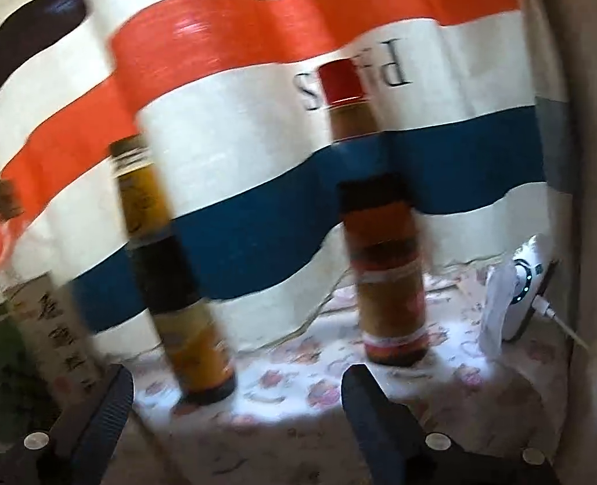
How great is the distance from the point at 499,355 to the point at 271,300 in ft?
0.675

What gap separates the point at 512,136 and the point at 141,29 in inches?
11.05

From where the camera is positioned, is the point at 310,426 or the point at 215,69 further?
the point at 310,426

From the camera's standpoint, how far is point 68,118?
0.254 meters

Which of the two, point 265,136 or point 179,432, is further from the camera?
point 179,432

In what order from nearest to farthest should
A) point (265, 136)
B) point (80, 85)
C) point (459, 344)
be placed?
1. point (265, 136)
2. point (80, 85)
3. point (459, 344)

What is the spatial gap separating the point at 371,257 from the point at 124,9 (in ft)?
0.860

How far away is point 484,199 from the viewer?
0.247 meters

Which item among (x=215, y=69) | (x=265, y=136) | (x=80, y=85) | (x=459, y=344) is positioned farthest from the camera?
(x=459, y=344)

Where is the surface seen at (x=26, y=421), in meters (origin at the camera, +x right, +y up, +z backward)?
(-0.270, -0.179, -0.248)

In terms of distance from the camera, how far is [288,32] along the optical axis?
0.263 m

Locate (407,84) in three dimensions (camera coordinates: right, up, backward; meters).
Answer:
(0.080, 0.111, -0.227)

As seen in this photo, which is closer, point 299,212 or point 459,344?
point 299,212

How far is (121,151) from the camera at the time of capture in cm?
25.6

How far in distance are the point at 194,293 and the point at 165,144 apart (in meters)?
0.127

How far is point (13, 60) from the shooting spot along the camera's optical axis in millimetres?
224

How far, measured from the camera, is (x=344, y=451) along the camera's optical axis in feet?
0.878

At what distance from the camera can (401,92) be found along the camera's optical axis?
9.17 inches

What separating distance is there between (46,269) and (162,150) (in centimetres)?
15.7

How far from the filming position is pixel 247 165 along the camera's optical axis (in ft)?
0.728

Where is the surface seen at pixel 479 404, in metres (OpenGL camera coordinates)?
(0.160, -0.130, -0.253)

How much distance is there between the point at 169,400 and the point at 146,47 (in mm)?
310

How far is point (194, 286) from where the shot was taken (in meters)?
0.283
